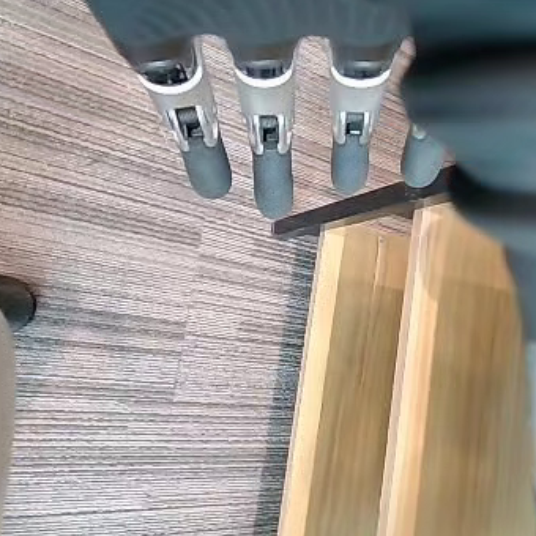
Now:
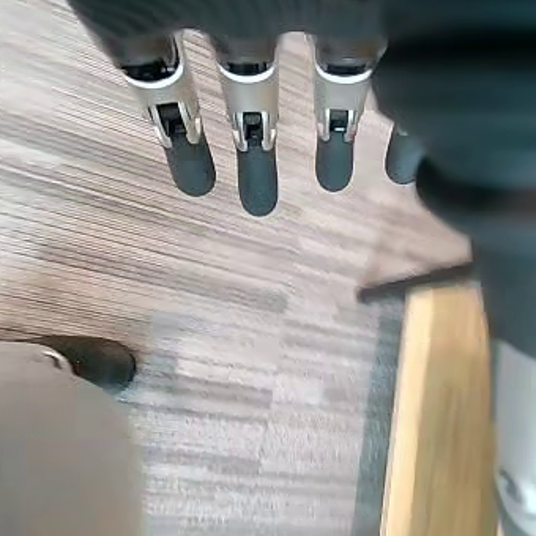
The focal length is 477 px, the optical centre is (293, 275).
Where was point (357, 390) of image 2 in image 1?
[272, 323]
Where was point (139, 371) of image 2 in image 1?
[41, 305]
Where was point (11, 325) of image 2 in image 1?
out of view
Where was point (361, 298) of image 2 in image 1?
[277, 233]
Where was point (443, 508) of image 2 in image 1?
[347, 426]
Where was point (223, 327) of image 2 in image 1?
[131, 260]
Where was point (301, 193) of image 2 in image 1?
hidden
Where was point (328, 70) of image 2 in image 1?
on the gripper
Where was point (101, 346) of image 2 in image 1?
out of view
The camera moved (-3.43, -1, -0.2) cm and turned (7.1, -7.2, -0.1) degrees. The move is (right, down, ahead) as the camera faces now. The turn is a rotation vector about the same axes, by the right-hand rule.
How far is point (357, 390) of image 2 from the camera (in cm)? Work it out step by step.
Same point in image 1: (272, 323)
Lens distortion: small
Without the rotation = (272, 323) rotated by (-7.1, 7.2, 0.1) degrees = (332, 384)
Shift in x = 332 - 357 = -25 px
Pixels from centre = 332 - 293 = 39 px
Depth = (focal length · move right - pixels from centre · move ahead) / shift = (477 · (-3.43) - 39 · (-0.2)) / (-25) = (-1636.11 - (-7.8)) / (-25) = -1628.31 / (-25) = 65.1 cm
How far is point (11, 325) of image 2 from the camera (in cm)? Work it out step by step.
Same point in image 1: out of view, so can't triangulate
Depth by eye ≈ 50.9 cm
